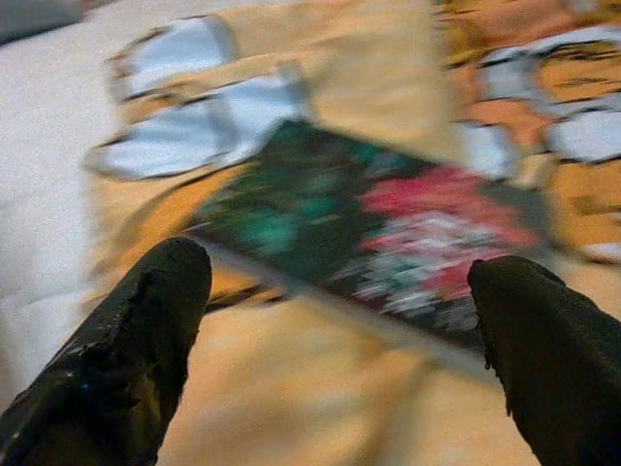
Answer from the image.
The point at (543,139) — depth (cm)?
roughly 30.5 cm
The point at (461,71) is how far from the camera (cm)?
roughly 41.0 cm
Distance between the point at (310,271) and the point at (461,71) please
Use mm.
roughly 319 mm
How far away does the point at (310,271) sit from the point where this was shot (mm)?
roughly 203 mm
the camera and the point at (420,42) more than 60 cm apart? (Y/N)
N
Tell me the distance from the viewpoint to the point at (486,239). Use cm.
roughly 22.2 cm
